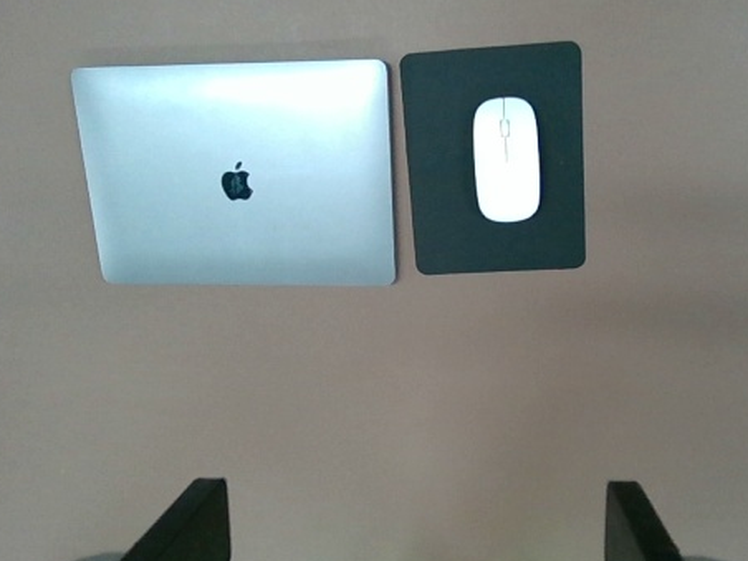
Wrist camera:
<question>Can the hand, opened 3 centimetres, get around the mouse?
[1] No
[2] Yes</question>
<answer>1</answer>
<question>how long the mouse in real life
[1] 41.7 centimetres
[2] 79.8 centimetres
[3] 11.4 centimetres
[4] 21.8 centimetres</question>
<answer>3</answer>
